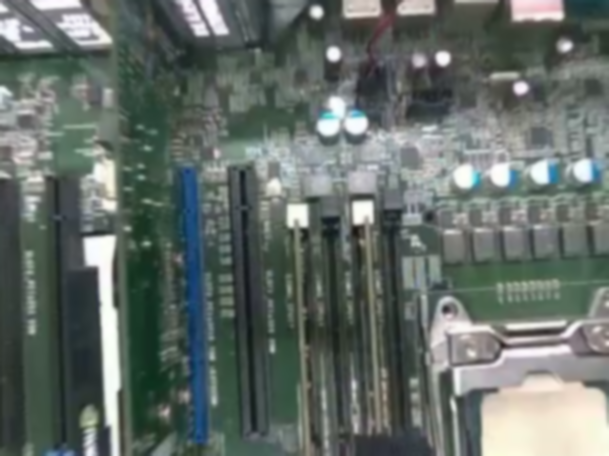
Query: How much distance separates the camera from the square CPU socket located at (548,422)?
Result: About 208 mm.
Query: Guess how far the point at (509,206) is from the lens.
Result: It's about 219 mm away.
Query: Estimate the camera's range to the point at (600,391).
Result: Around 209 mm.
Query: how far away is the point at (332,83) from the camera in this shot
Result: Around 225 mm.
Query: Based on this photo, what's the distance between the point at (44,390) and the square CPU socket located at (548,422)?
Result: Looks like 169 mm.
